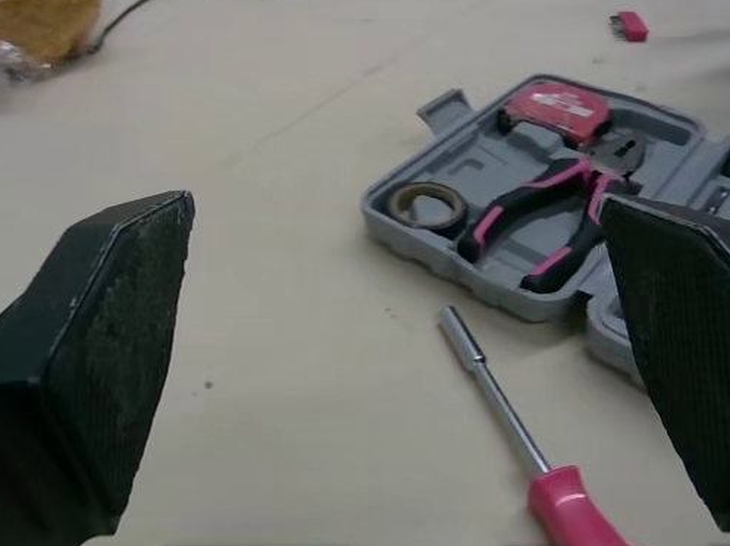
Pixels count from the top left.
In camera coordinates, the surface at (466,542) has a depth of 20 cm.
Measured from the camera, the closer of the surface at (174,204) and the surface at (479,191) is the surface at (174,204).
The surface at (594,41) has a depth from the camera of 50 cm.
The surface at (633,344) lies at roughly 9 cm from the camera.
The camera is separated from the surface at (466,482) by 21 cm.
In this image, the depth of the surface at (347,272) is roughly 30 cm.
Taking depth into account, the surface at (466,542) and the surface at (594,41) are 46 cm apart.
